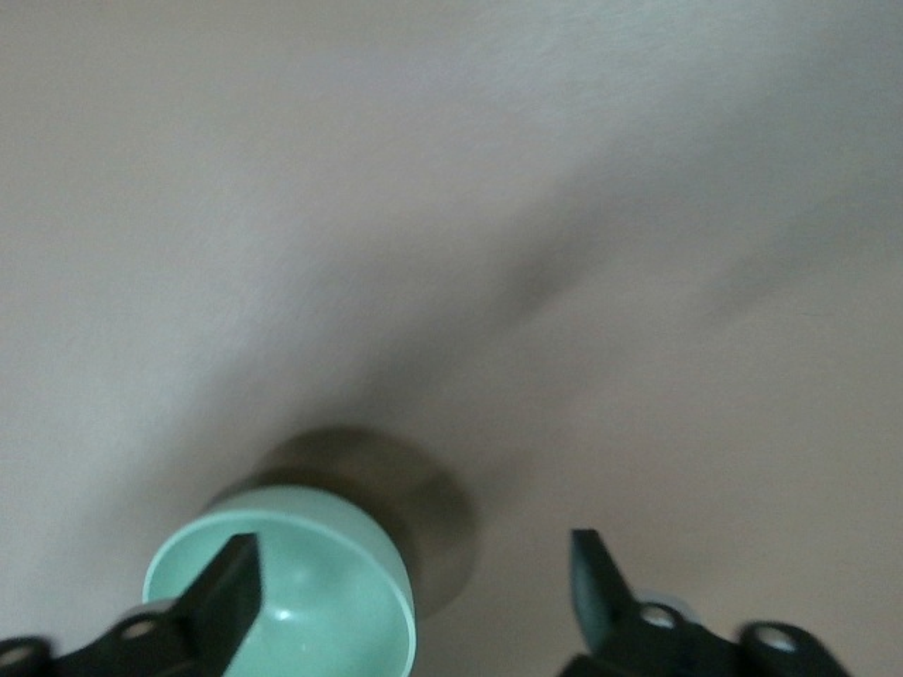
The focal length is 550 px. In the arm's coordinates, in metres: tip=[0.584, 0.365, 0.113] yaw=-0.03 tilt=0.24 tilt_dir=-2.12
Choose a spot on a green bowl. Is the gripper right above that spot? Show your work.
Green bowl: at (336, 614)
Going straight down, the gripper lands at: (457, 391)
Offset right in the picture ≈ -0.067 m
Offset up in the picture ≈ -0.132 m
Picture right, in the arm's axes = (cos(yaw), sin(yaw)) = (cos(-0.03), sin(-0.03)) = (1.000, -0.030)
Picture up, in the arm's axes = (-sin(yaw), cos(yaw)) = (0.030, 1.000)
Move = offset right × picture right + offset up × picture up = -0.067 × (1.000, -0.030) + (-0.132) × (0.030, 1.000) = (-0.071, -0.130) m
Target = tip + move = (0.584, 0.365) + (-0.071, -0.130) = (0.513, 0.235) m
Distance to move = √((-0.071)² + (-0.130)²) = 0.148 m
Lined up (within 0.02 m)? 0.148 ≥ 0.02, so no
